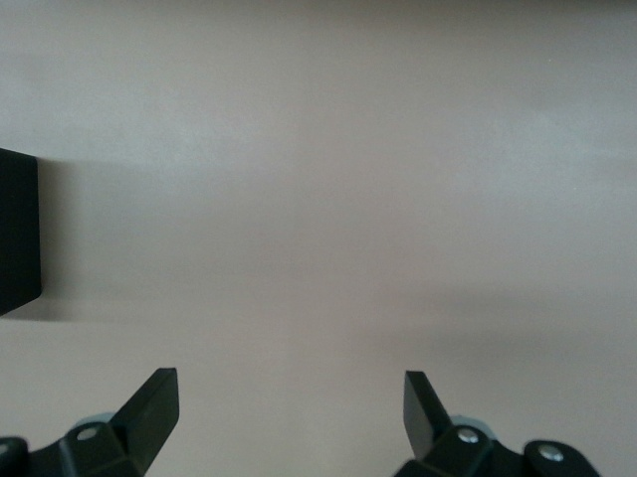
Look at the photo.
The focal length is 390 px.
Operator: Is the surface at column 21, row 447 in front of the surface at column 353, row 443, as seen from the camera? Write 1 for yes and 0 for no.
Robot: 1
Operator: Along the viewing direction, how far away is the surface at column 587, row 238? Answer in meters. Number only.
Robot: 0.583
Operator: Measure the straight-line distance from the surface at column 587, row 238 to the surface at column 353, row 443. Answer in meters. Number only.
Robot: 0.490
